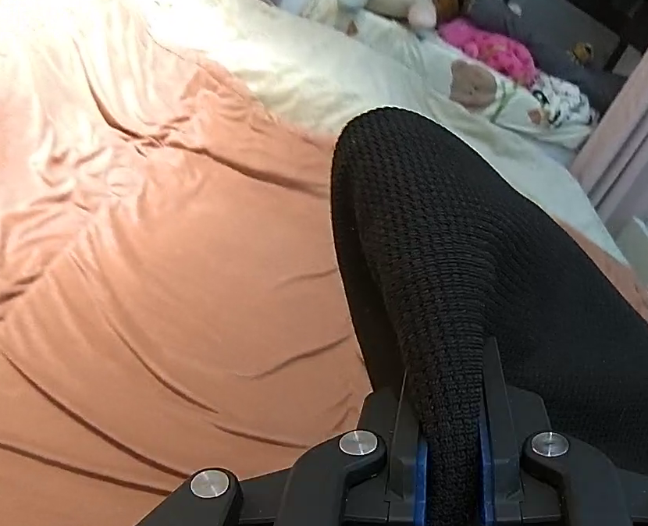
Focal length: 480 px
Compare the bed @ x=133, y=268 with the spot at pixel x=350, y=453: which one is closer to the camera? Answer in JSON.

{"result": "spot at pixel x=350, y=453"}

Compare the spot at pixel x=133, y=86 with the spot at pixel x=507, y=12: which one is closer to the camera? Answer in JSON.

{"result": "spot at pixel x=133, y=86"}

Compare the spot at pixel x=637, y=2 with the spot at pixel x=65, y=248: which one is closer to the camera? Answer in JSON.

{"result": "spot at pixel x=65, y=248"}

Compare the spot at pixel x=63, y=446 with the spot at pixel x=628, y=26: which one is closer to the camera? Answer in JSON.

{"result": "spot at pixel x=63, y=446"}

